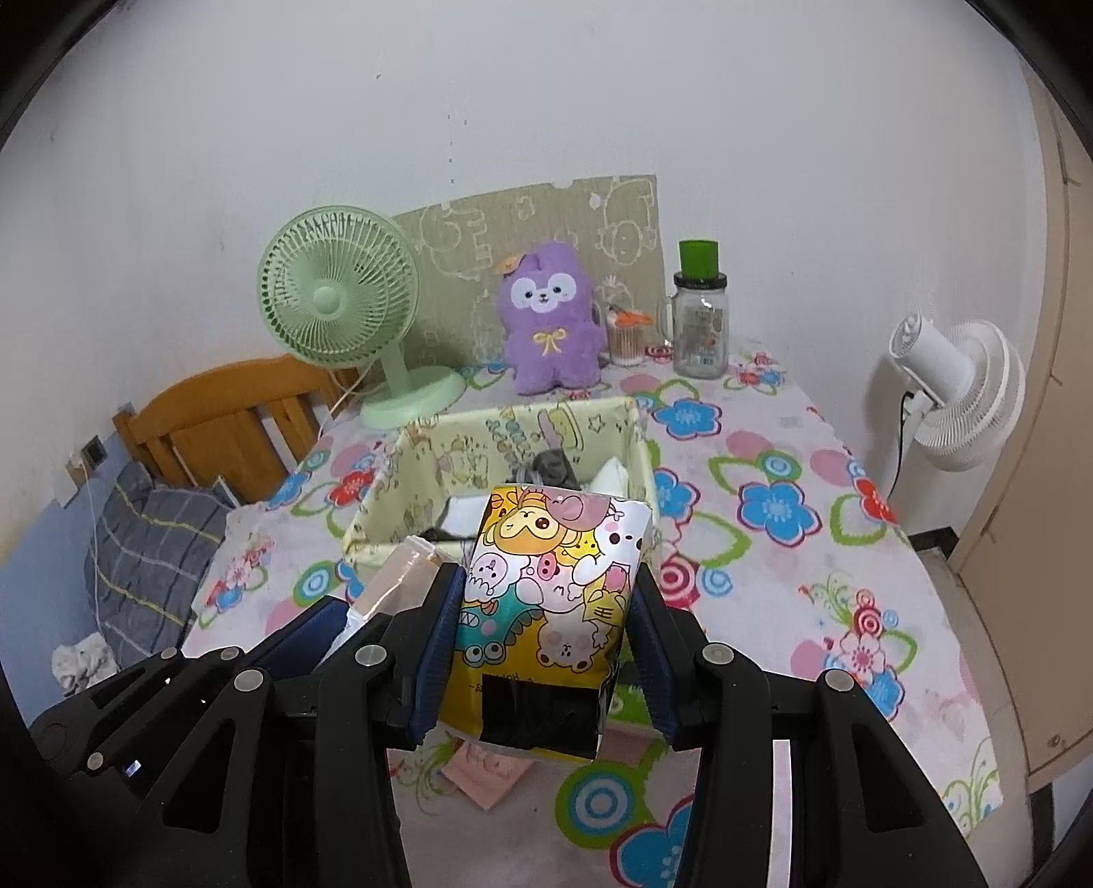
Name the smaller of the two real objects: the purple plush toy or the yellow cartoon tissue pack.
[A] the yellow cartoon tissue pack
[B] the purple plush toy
A
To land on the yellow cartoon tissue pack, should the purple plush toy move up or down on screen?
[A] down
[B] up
A
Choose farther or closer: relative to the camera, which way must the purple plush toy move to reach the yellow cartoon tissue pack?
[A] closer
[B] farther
A
